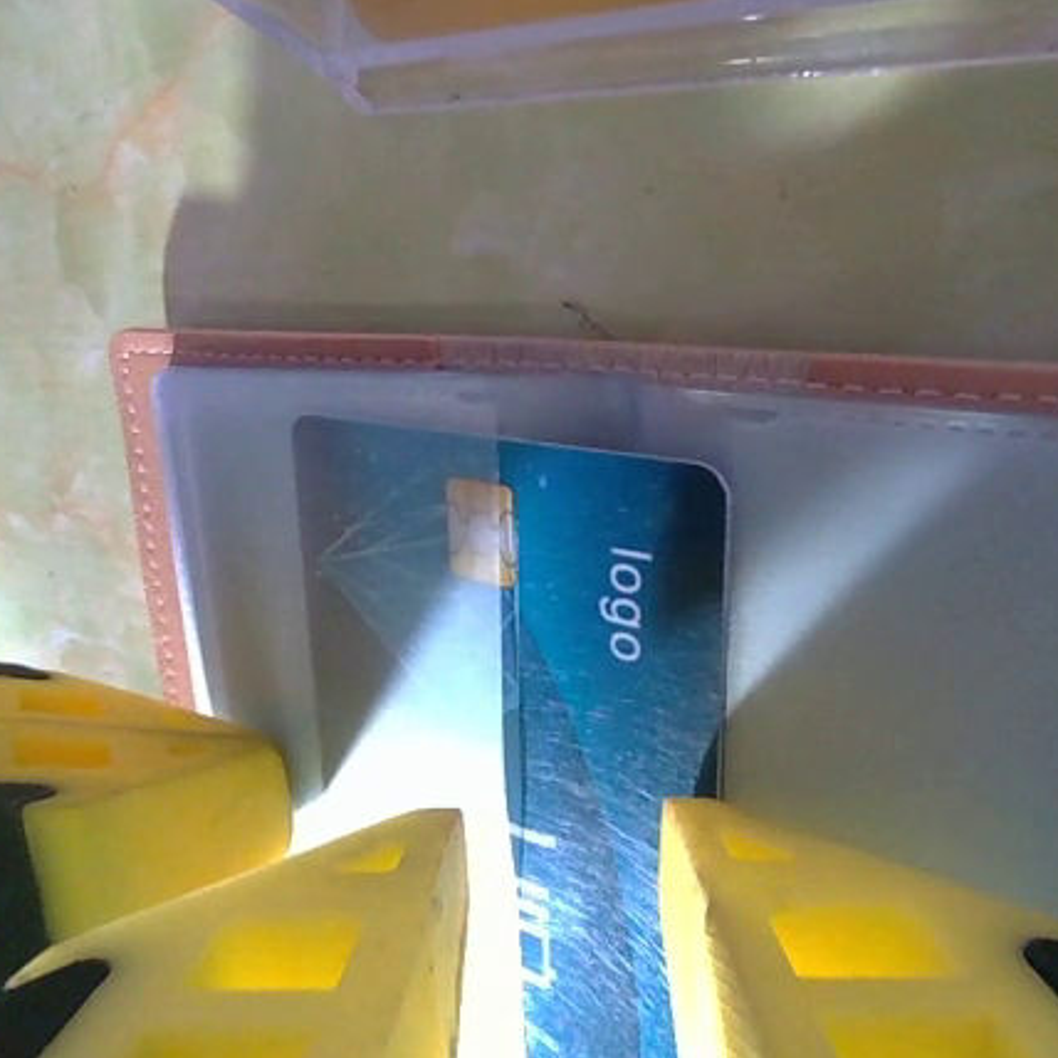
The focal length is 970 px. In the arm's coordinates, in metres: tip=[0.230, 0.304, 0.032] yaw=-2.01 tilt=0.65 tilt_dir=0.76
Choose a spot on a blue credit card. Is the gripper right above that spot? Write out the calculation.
Blue credit card: at (601, 547)
Spot straight below the gripper: (609, 810)
Error right in the image: about -0.001 m
Error up in the image: about 0.028 m
Image right, in the arm's axes = (cos(yaw), sin(yaw)) = (cos(-2.01), sin(-2.01)) = (-0.425, -0.905)
Image up, in the arm's axes = (-sin(yaw), cos(yaw)) = (0.905, -0.425)
Move = error right * image right + error up * image up = -0.001 * (-0.425, -0.905) + 0.028 * (0.905, -0.425) = (0.026, -0.011) m
New position = tip + move = (0.230, 0.304) + (0.026, -0.011) = (0.256, 0.293) m
Length of the move = sqrt(0.026^2 + (-0.011)^2) = 0.028 m
Lined up (within 0.02 m)? 0.028 >= 0.02, so no
